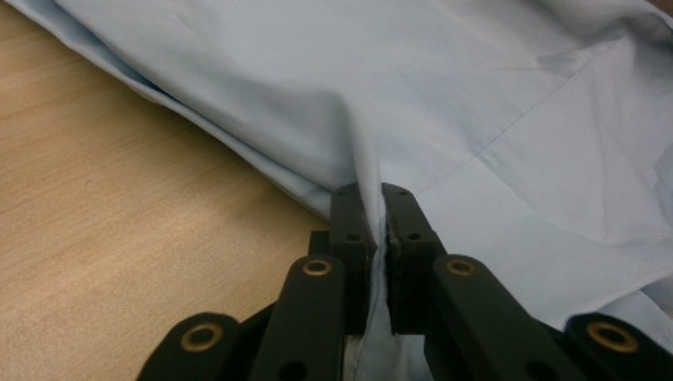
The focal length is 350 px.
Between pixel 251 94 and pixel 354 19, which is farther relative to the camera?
pixel 354 19

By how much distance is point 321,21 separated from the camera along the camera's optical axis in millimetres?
163

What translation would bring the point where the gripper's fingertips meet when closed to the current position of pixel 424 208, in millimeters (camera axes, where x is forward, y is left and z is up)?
(13, -23, 1)

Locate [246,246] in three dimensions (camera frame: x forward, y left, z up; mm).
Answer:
(114, 30, -19)

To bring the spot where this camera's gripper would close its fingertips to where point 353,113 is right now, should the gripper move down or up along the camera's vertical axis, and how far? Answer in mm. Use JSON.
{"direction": "up", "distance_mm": 31}

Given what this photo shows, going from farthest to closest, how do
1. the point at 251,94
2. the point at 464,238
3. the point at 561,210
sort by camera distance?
the point at 561,210, the point at 464,238, the point at 251,94

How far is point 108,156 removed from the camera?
0.363 ft

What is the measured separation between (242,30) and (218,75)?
0.149 feet

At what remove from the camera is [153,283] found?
0.329 ft

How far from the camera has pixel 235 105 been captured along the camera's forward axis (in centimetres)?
9.9

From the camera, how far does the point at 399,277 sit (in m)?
0.076

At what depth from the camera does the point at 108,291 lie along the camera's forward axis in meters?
0.096

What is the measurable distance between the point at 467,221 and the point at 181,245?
0.337 ft

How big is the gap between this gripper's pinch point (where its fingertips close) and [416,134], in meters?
0.054

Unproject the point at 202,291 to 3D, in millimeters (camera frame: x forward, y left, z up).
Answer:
(104, 41, -30)

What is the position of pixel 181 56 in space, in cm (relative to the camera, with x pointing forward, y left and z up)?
(9.8, 4.4, 3.8)

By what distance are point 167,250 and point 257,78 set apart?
0.059m

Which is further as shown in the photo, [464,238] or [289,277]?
[464,238]

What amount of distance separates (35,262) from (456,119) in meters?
0.167

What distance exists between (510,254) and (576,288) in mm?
30

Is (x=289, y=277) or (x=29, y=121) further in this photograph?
(x=29, y=121)

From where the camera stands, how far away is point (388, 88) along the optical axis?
0.526 feet

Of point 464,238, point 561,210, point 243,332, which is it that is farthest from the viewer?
point 561,210

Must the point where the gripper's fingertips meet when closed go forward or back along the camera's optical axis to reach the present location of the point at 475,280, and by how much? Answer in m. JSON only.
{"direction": "back", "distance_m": 0.048}

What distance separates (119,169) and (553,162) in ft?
0.638

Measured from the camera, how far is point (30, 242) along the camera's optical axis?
0.309 feet

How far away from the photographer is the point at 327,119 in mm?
104
